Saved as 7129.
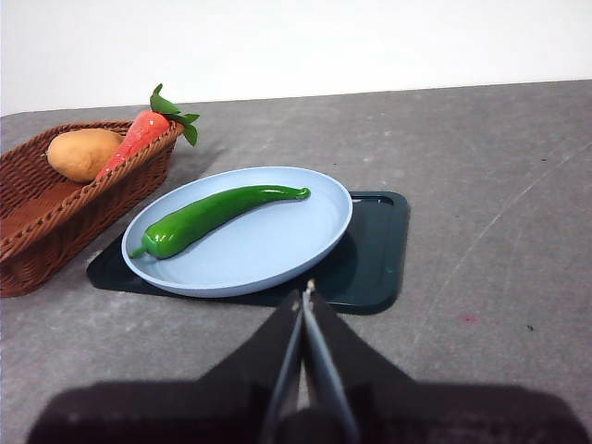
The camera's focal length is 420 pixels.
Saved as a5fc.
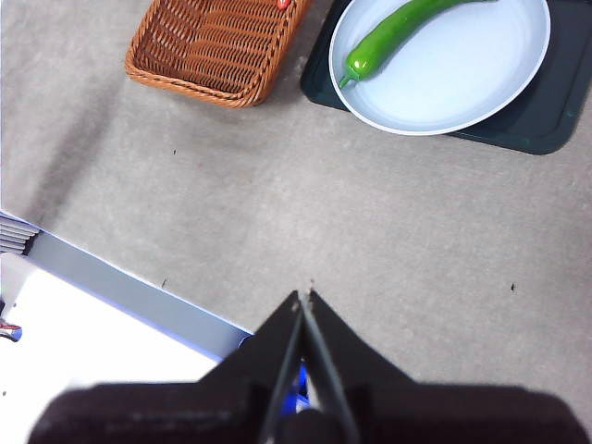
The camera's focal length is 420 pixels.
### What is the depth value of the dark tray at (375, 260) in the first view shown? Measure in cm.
about 33.1 cm

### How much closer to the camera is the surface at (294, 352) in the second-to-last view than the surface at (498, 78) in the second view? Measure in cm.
27.9 cm

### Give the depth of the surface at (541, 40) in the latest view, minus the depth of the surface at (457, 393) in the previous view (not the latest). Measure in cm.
30.4 cm

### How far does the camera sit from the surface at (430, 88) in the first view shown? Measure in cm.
about 68.2 cm

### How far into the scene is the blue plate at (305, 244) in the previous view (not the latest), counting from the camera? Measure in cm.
about 35.1 cm

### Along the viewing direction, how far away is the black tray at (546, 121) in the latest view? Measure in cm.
about 36.6 cm

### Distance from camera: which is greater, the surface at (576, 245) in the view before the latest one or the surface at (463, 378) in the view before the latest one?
the surface at (576, 245) in the view before the latest one

